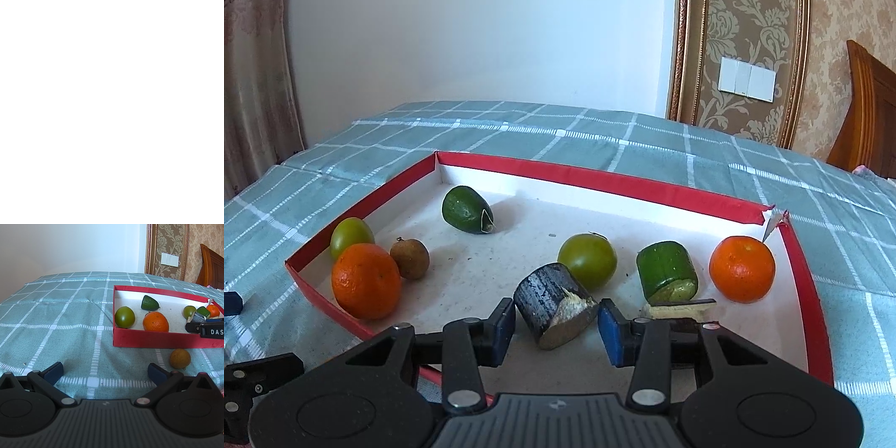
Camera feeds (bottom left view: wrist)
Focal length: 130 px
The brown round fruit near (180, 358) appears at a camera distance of 14.5 cm.
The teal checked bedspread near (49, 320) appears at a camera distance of 23.4 cm.
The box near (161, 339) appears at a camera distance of 17.3 cm.
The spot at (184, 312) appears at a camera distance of 25.5 cm.
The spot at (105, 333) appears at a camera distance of 21.0 cm.
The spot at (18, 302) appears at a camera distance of 30.6 cm.
